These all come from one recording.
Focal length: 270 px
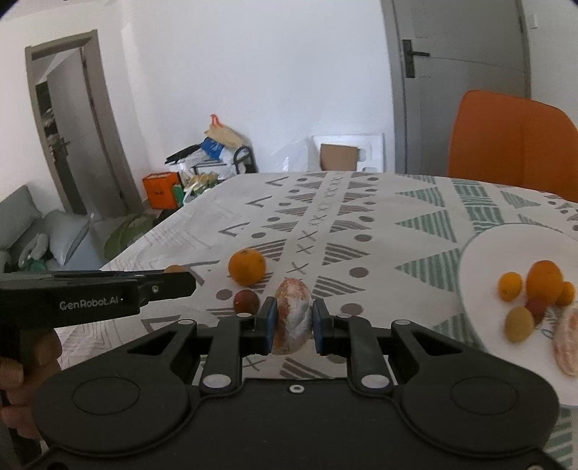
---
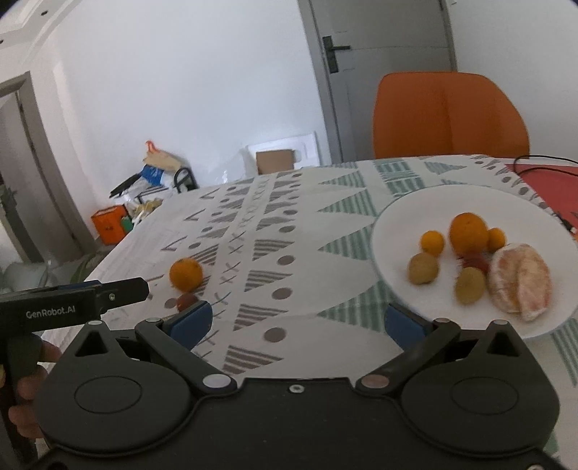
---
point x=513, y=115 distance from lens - 498 mm
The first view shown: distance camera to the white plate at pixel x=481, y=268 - 195 mm
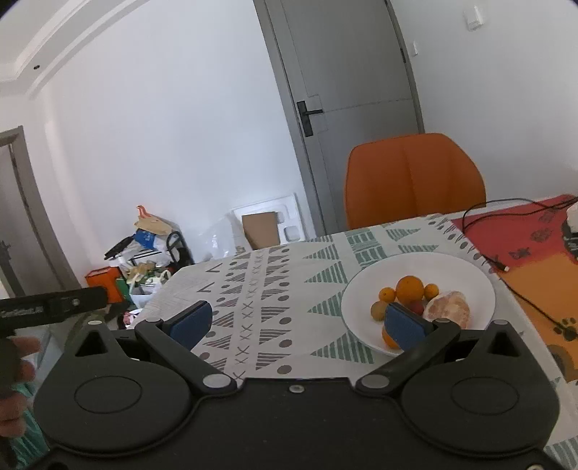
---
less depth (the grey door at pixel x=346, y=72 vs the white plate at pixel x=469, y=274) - The white plate
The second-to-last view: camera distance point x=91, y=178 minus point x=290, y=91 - 511 mm
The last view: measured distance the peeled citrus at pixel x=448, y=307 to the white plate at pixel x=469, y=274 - 76 mm
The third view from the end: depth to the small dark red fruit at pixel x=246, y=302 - 212 mm
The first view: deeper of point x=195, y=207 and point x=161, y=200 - Point x=161, y=200
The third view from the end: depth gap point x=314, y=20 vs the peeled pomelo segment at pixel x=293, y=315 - 1101 mm
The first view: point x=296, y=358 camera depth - 191 mm
